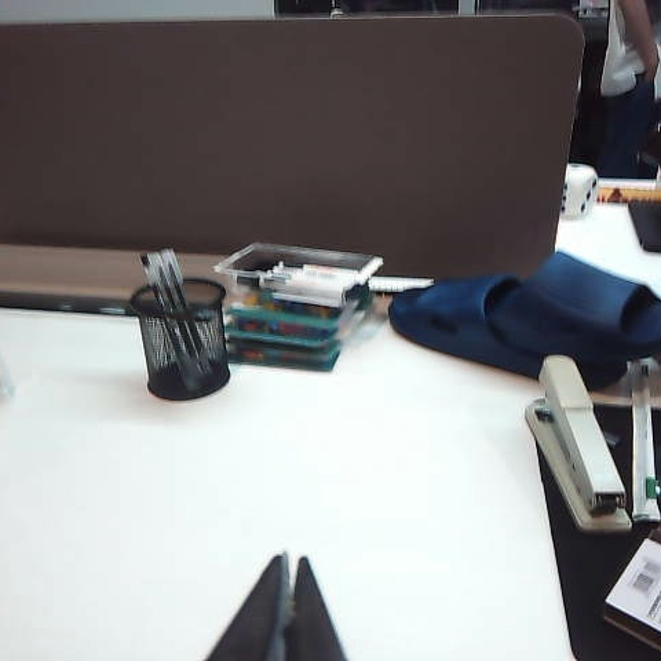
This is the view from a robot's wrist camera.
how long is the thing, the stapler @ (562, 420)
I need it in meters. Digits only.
0.146
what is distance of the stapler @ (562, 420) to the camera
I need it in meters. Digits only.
0.499
